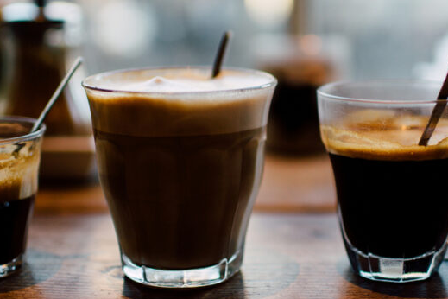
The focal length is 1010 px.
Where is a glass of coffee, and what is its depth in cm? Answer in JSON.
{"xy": [180, 167], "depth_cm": 43.7}
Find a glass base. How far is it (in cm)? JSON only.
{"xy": [183, 273], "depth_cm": 45.1}
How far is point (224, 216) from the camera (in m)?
0.451
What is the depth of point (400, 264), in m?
0.455
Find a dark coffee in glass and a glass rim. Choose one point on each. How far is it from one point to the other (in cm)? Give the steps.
Dark coffee in glass: pixel (394, 173), depth ≈ 44.3 cm
Glass rim: pixel (179, 94), depth ≈ 42.6 cm
Offset in the image plane ≈ 9.9 cm
Depth offset = 44.3 - 42.6 = 1.7 cm
Total distance = √(offset in the image plane² + depth offset²) = √(9.9² + 1.7²) = 10.0 cm
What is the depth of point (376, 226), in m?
0.451
